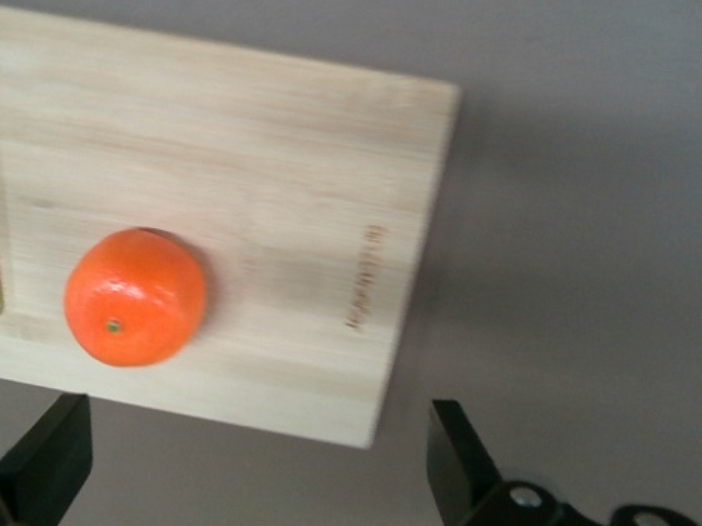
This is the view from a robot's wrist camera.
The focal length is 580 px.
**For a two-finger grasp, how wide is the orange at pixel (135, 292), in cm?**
7.6 cm.

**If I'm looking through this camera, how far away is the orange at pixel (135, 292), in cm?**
30.0 cm.

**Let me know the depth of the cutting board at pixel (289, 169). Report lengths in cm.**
32.5 cm.

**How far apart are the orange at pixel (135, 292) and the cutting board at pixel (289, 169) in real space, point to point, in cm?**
10.7 cm.

